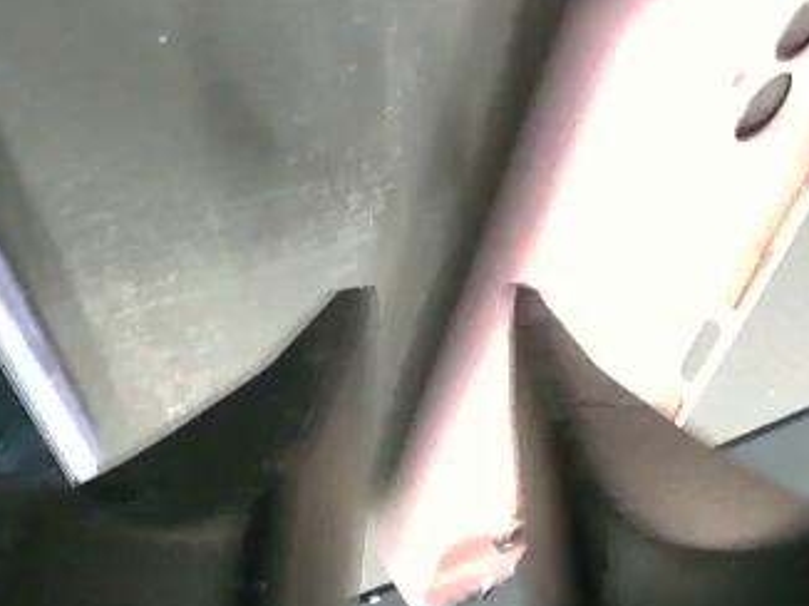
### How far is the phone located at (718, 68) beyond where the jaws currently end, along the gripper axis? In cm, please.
3.7 centimetres

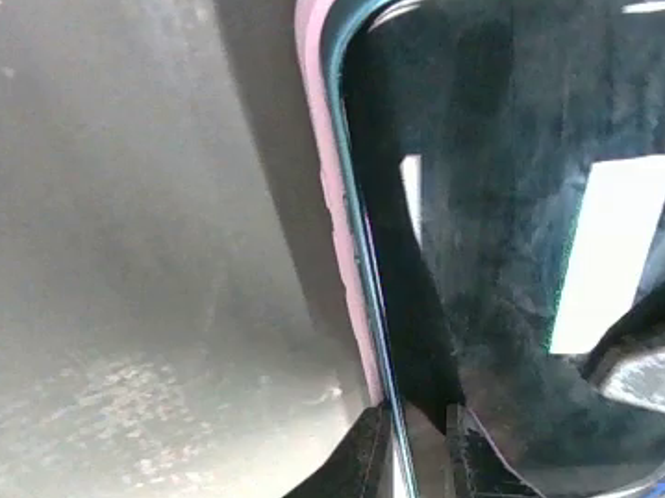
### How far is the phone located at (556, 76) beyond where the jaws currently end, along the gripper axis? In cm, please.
1.1 centimetres

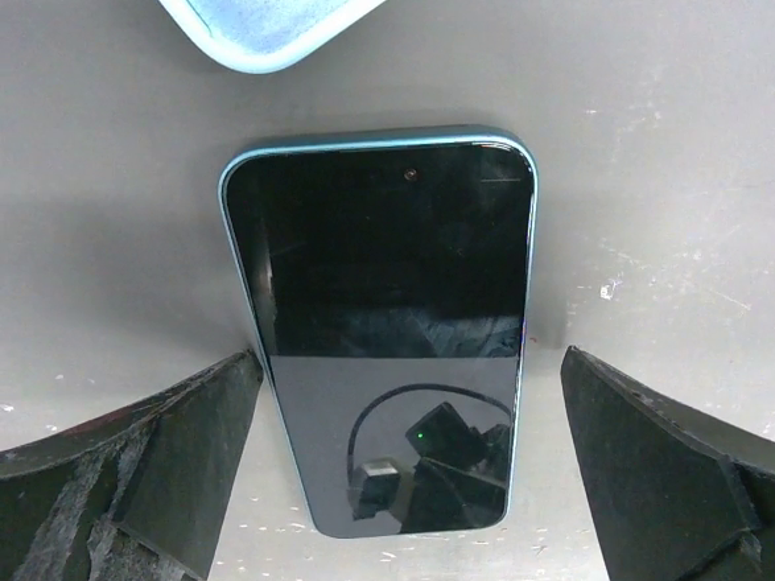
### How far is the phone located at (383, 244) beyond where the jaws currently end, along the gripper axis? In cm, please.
1.0 centimetres

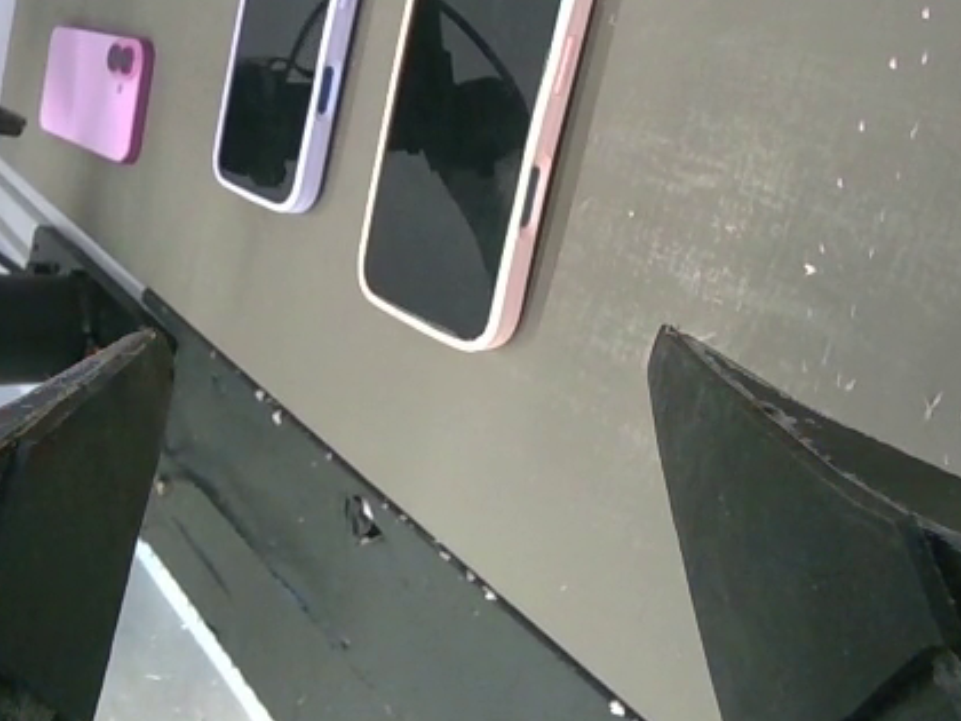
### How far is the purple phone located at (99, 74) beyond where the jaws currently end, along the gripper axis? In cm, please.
33.4 centimetres

